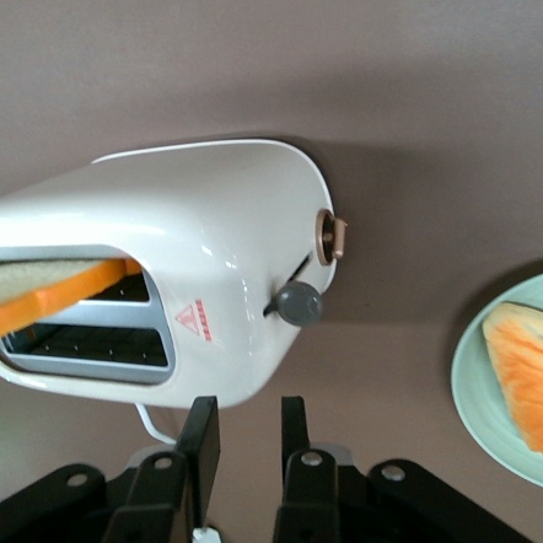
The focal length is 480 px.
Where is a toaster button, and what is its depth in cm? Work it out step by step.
Pixel: (299, 304)
Opposite edges: (276, 296), (321, 312)
Span in the image = √((321 − 276)² + (312 − 296)²) = 48 px
Real span ≈ 2.4 cm
Distance = focal length × real span ÷ span in the image = 480 × 2.4 ÷ 48 = 24.0 cm
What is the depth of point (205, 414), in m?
0.14
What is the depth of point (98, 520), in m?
0.08
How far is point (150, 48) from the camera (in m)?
0.36
